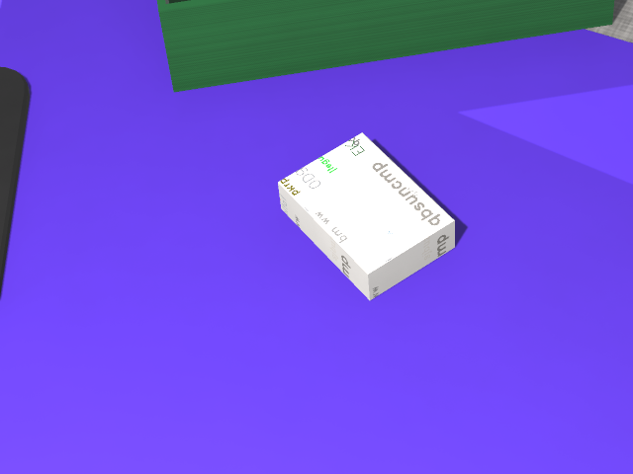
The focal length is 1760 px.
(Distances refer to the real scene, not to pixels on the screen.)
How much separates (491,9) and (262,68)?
0.16m

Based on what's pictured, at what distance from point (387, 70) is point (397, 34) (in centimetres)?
2.6

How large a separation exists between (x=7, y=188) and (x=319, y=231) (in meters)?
0.21

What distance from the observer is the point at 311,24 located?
114.8 centimetres

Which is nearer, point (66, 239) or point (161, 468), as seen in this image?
point (161, 468)

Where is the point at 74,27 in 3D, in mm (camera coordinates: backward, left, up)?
(-1224, 169, 146)

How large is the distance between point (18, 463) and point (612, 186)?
40.3 centimetres

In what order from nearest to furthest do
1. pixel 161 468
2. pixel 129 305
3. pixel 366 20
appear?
pixel 161 468 < pixel 129 305 < pixel 366 20

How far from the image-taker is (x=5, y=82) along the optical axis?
1.18 metres

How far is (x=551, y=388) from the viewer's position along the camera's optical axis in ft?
3.31

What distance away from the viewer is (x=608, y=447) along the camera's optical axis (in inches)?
38.60

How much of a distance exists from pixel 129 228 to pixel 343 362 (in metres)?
0.17

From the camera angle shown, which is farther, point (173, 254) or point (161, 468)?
point (173, 254)

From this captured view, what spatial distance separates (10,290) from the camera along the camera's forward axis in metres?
1.08

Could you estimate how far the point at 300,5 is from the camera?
1133mm

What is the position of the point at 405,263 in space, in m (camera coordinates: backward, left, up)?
(-1.053, -0.053, -0.016)

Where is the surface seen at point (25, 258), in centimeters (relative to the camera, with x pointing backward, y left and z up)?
(-109.6, 18.2, -1.3)

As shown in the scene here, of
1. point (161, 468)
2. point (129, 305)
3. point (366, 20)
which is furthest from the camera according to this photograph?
point (366, 20)

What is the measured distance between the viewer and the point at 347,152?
109.6 cm

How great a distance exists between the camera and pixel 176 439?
100.3 cm

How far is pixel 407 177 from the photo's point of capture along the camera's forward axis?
3.543ft

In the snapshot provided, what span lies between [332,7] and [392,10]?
0.04 meters
